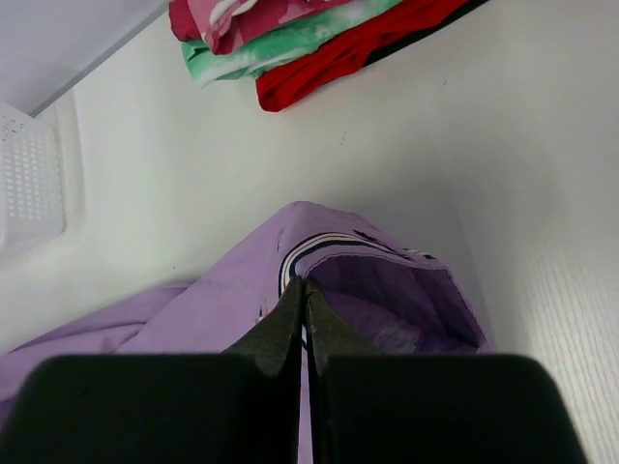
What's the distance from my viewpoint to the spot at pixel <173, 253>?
About 20 in.
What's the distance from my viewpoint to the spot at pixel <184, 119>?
About 20 in.
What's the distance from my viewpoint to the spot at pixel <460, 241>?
About 13 in.
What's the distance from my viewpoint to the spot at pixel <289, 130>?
About 16 in.
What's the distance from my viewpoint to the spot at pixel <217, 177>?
About 18 in.
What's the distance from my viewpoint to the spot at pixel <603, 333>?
About 11 in.
